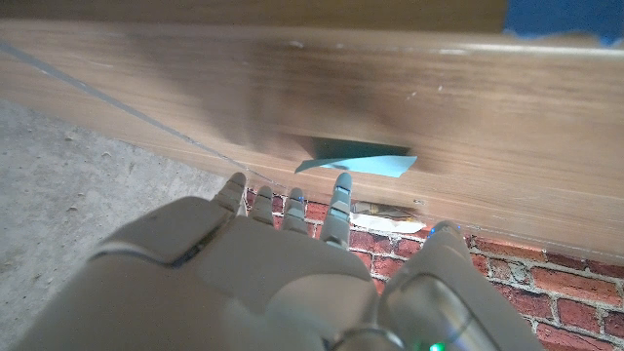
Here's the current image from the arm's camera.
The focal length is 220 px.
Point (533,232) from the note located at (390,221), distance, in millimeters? 213 millimeters.
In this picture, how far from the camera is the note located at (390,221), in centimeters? 39.4 centimeters.
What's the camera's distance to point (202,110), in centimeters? 14.0 centimeters.
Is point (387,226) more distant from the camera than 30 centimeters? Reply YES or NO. YES.
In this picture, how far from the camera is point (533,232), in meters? 0.340 meters.
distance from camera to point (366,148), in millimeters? 139 millimeters.
